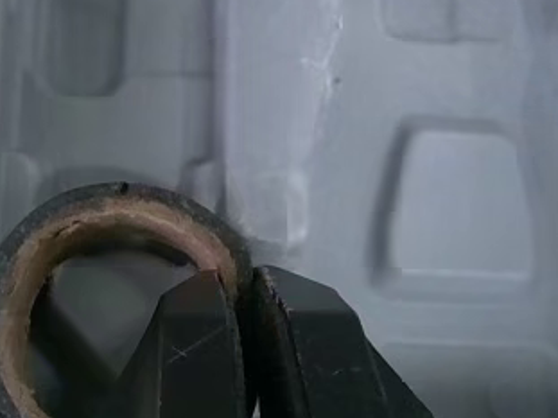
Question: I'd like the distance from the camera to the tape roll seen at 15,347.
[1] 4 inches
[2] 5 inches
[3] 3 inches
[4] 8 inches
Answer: 1

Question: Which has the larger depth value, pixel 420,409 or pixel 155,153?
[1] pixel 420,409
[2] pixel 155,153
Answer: 2

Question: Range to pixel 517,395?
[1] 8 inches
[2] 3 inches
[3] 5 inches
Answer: 3

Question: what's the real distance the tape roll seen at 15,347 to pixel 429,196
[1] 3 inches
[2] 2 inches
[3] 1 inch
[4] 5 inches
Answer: 1

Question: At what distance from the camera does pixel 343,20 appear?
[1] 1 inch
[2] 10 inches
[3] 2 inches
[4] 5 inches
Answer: 4

